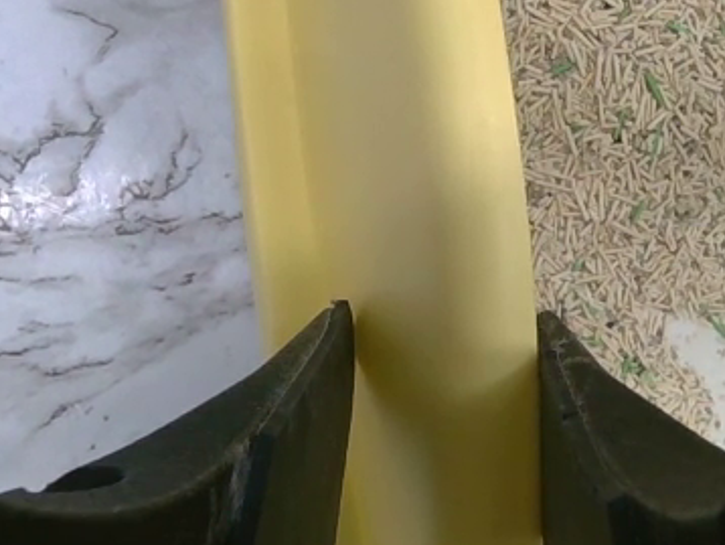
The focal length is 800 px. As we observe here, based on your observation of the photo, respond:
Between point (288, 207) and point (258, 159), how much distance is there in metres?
0.01

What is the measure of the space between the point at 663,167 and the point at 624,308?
0.05m

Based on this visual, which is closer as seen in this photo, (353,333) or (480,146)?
(480,146)

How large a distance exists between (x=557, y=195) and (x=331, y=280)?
11.1 centimetres

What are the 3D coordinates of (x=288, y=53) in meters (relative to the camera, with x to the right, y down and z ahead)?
(-0.014, -0.043, 0.156)

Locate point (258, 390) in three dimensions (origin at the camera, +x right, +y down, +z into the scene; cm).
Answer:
(-1.3, 1.5, 10.8)

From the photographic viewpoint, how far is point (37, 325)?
235mm

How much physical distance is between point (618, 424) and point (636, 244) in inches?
6.95

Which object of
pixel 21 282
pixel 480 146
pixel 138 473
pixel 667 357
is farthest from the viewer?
pixel 667 357

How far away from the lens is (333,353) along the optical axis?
0.417 ft

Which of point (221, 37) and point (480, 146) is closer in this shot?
point (480, 146)

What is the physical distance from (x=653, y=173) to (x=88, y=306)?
0.18 m

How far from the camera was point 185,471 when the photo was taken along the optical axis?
0.08m

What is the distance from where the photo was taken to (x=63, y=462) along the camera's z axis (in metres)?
0.24

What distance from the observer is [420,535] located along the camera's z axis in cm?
13.4

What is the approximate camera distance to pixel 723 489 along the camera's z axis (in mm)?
66

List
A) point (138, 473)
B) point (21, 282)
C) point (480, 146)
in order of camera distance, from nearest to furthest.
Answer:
point (138, 473) → point (480, 146) → point (21, 282)

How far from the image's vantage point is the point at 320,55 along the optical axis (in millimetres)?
145

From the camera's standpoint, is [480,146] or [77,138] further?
[77,138]

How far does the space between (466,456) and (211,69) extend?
0.16 metres

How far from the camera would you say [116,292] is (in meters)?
0.24

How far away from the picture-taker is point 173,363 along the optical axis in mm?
243

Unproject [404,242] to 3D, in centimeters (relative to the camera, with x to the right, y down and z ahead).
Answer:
(0.7, -0.5, 12.6)
